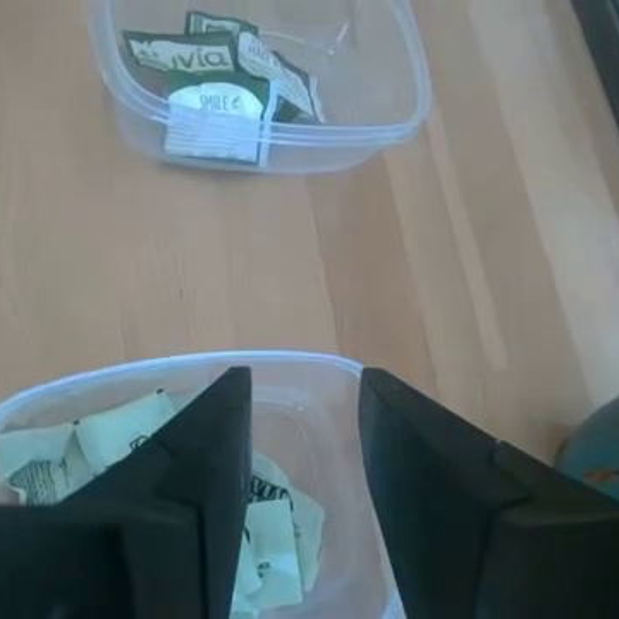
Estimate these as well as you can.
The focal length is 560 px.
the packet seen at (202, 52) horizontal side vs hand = left
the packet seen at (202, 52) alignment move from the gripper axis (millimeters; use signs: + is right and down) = (-35, -75)
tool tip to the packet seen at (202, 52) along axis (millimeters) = 183
